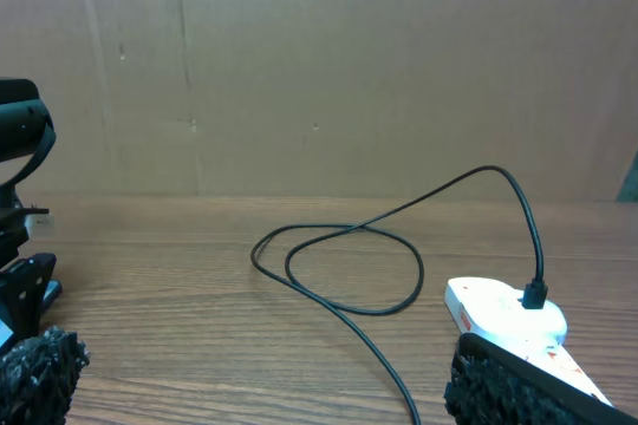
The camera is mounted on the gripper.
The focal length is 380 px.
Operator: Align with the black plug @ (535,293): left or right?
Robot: right
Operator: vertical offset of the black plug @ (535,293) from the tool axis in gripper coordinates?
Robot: 10.8 cm down
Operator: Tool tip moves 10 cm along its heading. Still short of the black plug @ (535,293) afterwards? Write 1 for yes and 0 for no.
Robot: 1
